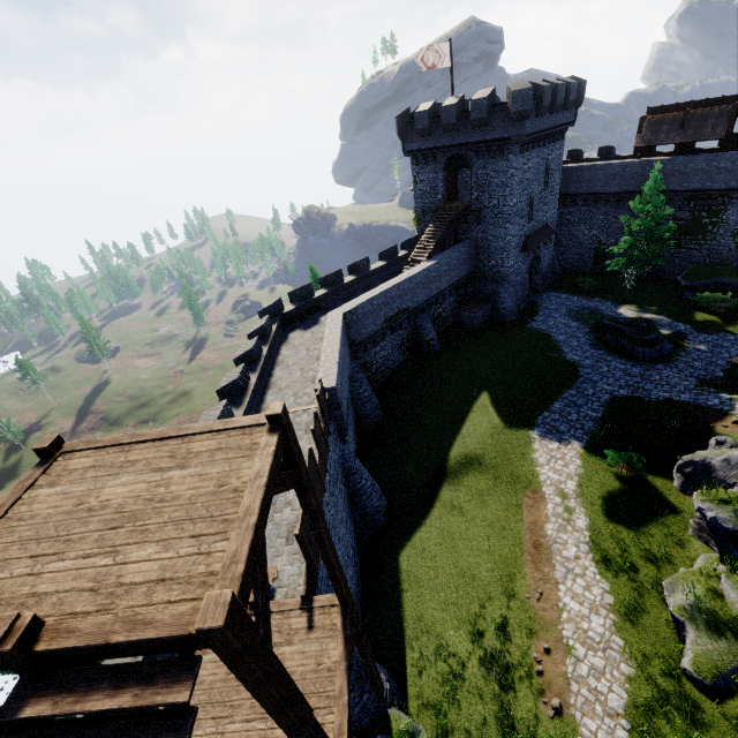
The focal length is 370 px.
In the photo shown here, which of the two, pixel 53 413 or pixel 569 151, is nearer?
pixel 569 151

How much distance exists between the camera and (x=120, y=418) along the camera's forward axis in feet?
245

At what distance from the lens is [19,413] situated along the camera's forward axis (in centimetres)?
7844

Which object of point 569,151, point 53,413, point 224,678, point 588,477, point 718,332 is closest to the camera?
point 224,678

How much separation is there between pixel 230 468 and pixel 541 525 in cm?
1621

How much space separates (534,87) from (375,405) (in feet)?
82.3

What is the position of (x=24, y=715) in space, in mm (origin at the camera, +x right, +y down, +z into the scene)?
(-3046, 3067, 3266)

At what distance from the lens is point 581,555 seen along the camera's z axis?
15055mm

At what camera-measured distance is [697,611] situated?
12.3 m

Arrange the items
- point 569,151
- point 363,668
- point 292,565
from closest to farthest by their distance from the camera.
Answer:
1. point 292,565
2. point 363,668
3. point 569,151

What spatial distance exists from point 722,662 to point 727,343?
22.6 m

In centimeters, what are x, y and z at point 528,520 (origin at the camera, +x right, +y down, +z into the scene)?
(752, 714, 1738)

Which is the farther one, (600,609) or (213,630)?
(600,609)

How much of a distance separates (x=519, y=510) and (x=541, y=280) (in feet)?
87.9

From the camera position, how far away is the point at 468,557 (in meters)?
17.1

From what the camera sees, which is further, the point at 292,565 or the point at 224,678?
the point at 292,565

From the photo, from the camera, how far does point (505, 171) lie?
2831 cm

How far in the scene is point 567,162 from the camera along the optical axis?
132 feet

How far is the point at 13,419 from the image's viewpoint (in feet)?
250

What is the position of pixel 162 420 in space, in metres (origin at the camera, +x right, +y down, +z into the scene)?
(-39.90, 9.89, 71.12)

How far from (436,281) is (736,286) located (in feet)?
75.9

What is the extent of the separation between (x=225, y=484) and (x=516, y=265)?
3305 centimetres

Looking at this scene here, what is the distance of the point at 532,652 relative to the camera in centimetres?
1315
